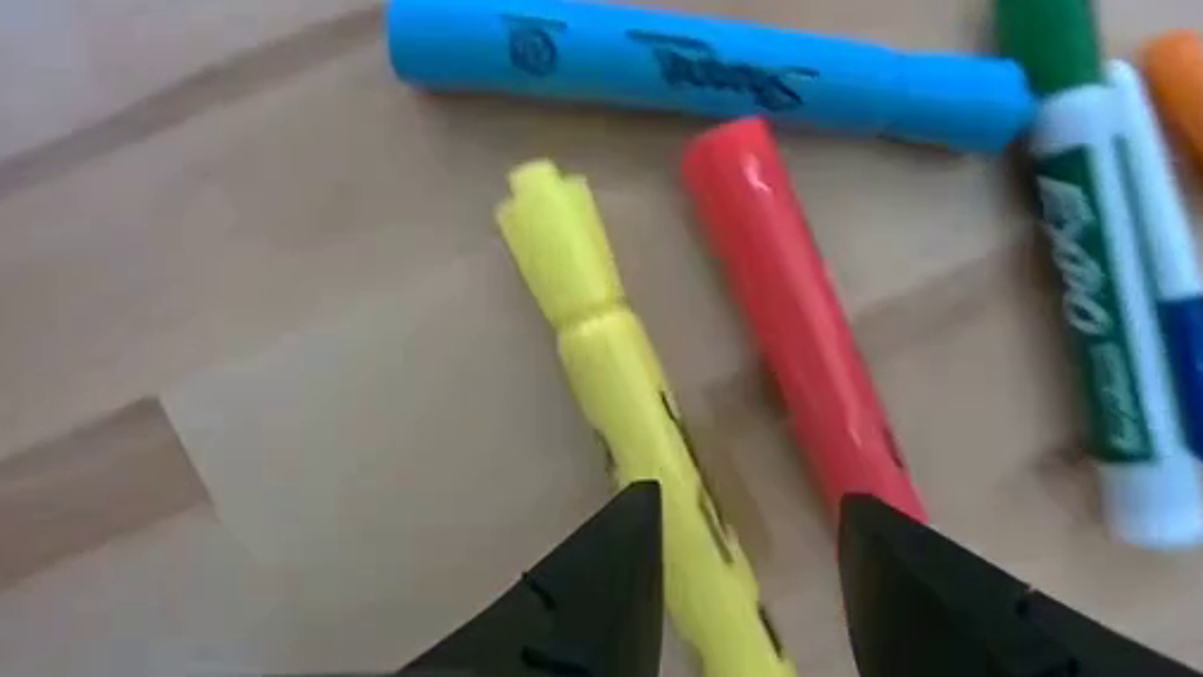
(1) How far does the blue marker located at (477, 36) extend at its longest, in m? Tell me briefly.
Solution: Along its longest axis, the blue marker located at (477, 36) measures 0.119 metres.
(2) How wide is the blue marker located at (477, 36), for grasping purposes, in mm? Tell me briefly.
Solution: Measured across, the blue marker located at (477, 36) comes to 16 millimetres.
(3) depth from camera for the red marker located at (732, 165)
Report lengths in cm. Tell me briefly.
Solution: The range from the camera to the red marker located at (732, 165) is 14.2 centimetres.
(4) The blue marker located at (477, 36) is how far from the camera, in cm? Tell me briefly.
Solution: The blue marker located at (477, 36) appears at a camera distance of 13.3 centimetres.
